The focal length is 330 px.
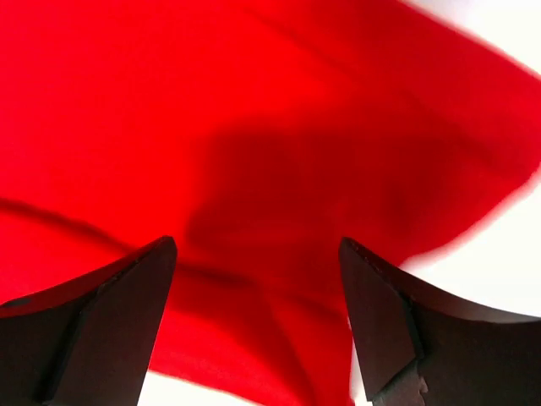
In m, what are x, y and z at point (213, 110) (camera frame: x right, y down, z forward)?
(-0.024, -0.040, 0.136)

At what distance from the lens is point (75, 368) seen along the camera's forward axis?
73 mm

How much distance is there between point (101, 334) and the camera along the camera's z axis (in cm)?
8.4

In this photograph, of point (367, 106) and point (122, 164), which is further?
point (122, 164)

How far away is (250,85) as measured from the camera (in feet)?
0.42

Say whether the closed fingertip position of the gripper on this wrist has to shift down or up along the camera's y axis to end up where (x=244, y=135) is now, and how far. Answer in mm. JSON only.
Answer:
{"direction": "up", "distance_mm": 47}

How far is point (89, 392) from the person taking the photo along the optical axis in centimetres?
8.0

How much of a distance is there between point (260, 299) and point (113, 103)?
0.401 feet

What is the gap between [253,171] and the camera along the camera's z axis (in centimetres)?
14.8

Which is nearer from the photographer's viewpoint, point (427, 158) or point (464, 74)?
point (464, 74)

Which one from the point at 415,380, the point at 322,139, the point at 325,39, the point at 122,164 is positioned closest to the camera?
the point at 415,380

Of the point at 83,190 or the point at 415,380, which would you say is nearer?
the point at 415,380

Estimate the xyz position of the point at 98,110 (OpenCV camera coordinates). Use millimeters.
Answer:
(-75, -43, 143)

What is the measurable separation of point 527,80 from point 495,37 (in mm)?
20

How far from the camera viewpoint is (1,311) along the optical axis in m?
0.07

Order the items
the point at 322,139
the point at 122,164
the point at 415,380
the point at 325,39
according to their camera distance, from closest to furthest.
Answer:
the point at 415,380 < the point at 325,39 < the point at 322,139 < the point at 122,164

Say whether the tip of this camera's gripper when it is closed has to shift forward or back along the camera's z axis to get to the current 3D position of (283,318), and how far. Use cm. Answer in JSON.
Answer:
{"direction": "forward", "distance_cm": 3.6}

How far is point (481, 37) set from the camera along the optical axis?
110 millimetres

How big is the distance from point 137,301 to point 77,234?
3.98 inches

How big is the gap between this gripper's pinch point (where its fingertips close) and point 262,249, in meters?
0.03

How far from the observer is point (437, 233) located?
6.12 inches

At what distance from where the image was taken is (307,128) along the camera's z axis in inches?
5.32

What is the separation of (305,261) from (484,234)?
8.5 centimetres

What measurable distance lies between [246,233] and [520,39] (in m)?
0.13

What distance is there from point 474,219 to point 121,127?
16.4 centimetres

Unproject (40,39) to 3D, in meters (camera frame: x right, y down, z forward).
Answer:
(-0.090, -0.066, 0.128)

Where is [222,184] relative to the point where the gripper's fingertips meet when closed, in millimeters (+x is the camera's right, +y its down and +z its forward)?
(-16, -27, 5)
